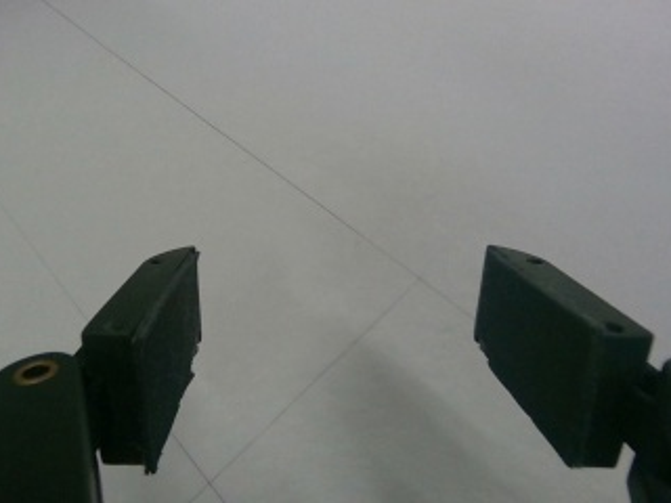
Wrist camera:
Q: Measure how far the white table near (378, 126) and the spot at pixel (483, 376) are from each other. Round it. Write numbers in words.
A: Eleven centimetres.
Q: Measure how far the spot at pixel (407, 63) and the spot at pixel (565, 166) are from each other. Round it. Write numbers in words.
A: Nine centimetres.
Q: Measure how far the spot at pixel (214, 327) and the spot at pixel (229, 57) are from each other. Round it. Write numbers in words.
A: Fifteen centimetres.
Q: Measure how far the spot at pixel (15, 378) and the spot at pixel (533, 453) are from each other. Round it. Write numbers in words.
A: Thirteen centimetres.
